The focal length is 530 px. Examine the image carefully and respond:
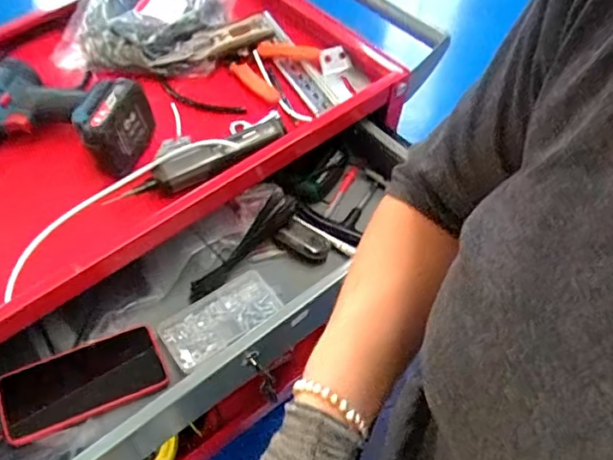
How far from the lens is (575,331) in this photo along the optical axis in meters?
0.181

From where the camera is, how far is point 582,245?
7.58 inches

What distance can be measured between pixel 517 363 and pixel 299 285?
42.7 centimetres

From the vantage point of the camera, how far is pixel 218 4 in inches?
30.50

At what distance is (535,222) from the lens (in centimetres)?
20.9

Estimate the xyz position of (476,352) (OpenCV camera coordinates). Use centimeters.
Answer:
(6.2, 4.6, 20.0)

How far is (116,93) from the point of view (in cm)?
56.5

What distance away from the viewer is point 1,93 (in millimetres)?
626

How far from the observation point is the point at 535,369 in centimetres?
18.3

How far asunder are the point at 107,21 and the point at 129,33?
4.8 centimetres

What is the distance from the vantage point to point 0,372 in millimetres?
516

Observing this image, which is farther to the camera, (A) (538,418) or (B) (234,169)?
(B) (234,169)

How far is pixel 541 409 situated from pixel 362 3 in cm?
129.1

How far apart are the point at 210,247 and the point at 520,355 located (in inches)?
18.02

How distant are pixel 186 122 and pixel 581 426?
0.586 meters

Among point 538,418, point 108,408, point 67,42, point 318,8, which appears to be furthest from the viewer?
point 318,8

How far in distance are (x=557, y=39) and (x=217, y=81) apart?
54.0 centimetres

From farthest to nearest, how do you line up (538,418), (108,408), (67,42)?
(67,42) > (108,408) > (538,418)

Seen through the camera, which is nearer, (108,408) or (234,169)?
(108,408)

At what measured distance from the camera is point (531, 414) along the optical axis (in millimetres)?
179

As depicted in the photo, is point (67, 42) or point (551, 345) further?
point (67, 42)

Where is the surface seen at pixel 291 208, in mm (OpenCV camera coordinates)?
(-21, -24, 645)

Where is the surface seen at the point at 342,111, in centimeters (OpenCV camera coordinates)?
(3.8, -13.3, 63.8)
